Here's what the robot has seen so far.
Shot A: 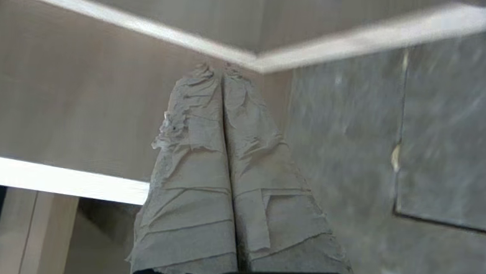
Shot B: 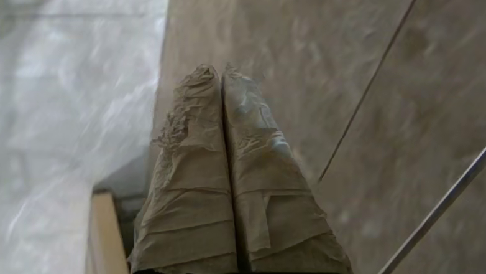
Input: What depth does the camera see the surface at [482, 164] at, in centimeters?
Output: ~23.1 cm
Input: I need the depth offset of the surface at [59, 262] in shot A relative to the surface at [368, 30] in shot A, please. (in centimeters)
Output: ~46.1 cm
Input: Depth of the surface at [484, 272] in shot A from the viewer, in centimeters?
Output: ~22.4 cm
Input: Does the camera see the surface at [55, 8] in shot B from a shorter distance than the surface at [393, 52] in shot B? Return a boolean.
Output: false
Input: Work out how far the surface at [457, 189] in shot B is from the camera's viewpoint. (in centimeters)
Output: ~24.6 cm
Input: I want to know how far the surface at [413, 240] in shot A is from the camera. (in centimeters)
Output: ~25.7 cm
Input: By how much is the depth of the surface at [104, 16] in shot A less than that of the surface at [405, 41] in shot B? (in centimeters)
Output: 7.5 cm
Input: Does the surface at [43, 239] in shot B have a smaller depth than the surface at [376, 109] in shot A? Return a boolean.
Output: false
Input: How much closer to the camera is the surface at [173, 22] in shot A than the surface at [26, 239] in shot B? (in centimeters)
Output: 78.8 cm
